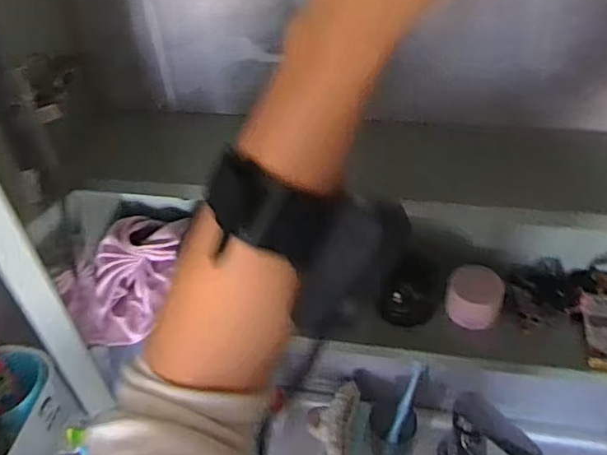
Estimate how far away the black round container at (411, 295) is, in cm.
55.9
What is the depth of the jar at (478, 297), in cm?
56.8
